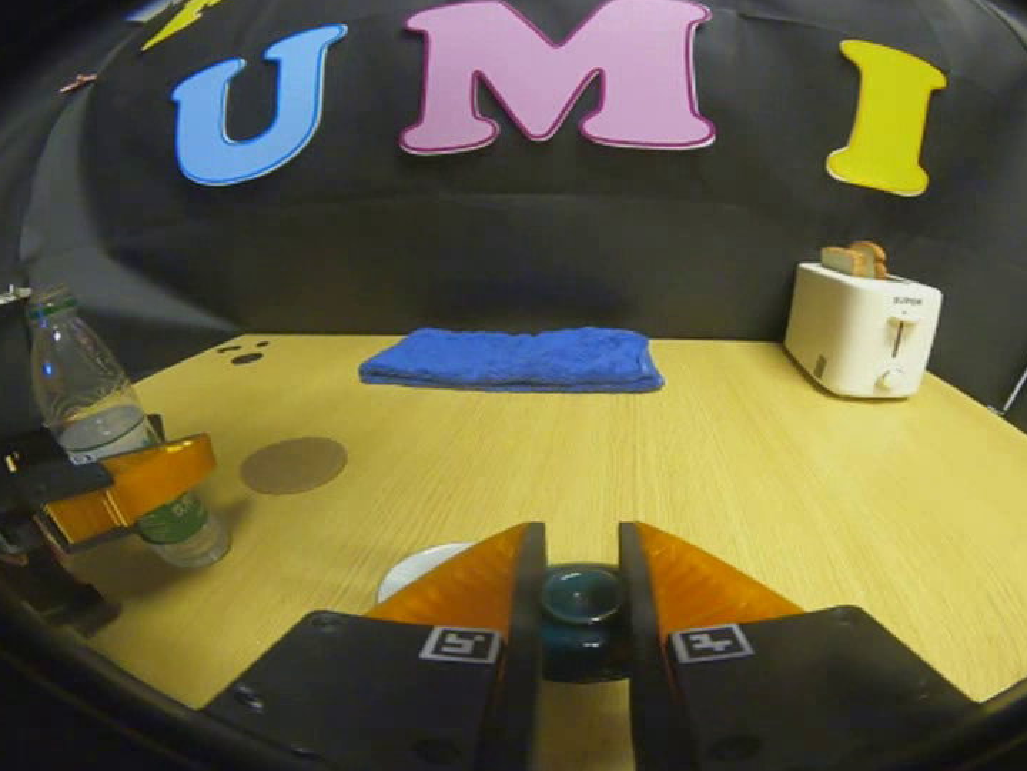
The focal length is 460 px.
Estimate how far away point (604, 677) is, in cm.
9.2
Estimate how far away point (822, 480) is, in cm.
33.2
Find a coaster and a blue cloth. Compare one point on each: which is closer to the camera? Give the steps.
Coaster: at (300, 463), depth ≈ 35.4 cm
Blue cloth: at (566, 360), depth ≈ 57.4 cm
Comparison: 35.4 < 57.4
Answer: coaster
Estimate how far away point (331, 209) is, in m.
0.579
